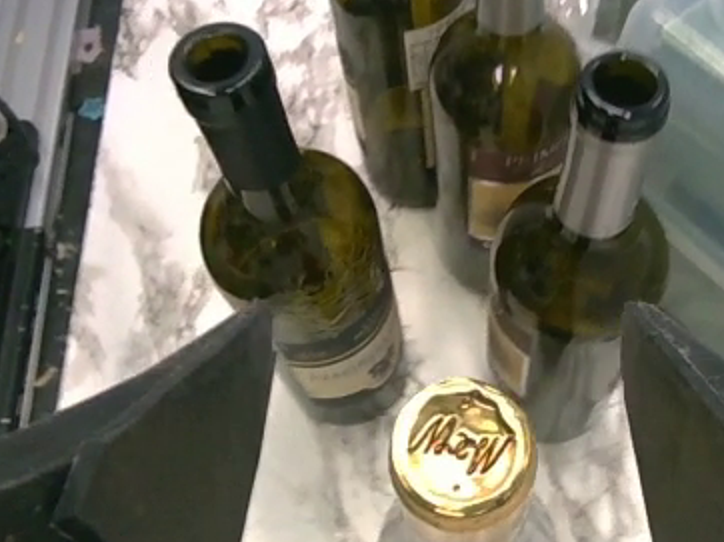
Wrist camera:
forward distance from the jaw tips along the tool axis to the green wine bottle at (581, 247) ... 96 millimetres.
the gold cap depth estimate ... 149 millimetres.
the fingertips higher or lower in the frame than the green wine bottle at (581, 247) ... Lower.
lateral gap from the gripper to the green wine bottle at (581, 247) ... Right by 44 millimetres.
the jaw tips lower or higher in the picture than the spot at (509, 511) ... Higher.
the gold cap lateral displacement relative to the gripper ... Right by 3 millimetres.
